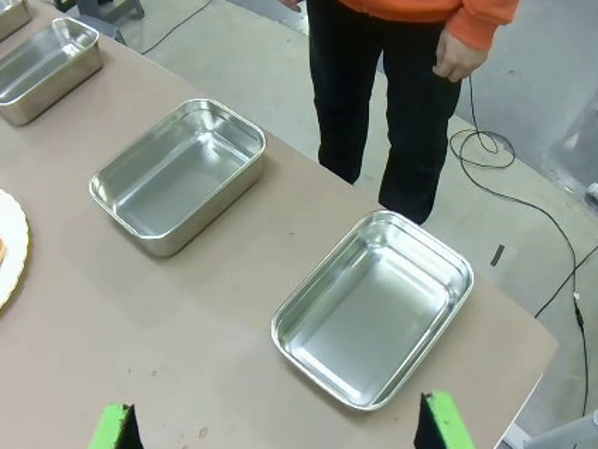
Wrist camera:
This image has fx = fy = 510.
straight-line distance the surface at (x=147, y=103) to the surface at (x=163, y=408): 42cm.
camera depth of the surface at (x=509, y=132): 188cm.
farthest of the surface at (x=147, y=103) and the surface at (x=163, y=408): The surface at (x=147, y=103).
